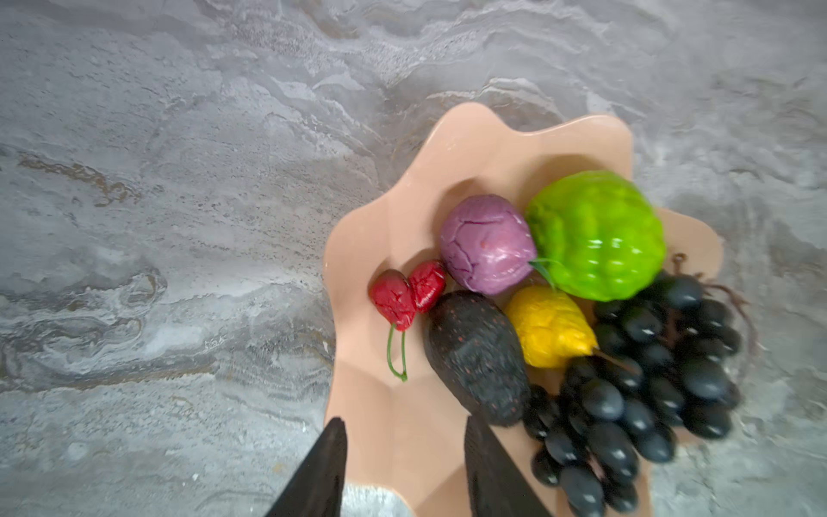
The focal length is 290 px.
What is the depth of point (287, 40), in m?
0.213
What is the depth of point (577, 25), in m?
0.254
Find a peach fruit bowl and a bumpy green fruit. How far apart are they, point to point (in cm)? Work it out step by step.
Peach fruit bowl: pixel (403, 418), depth: about 18.0 cm
Bumpy green fruit: pixel (592, 221), depth: about 14.8 cm
Gap across the image: about 14.6 cm
Depth gap = 18.0 - 14.8 = 3.2 cm
Total distance = sqrt(gap across the image^2 + depth gap^2) = sqrt(14.6^2 + 3.2^2) = 14.9 cm
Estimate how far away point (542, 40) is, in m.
0.247
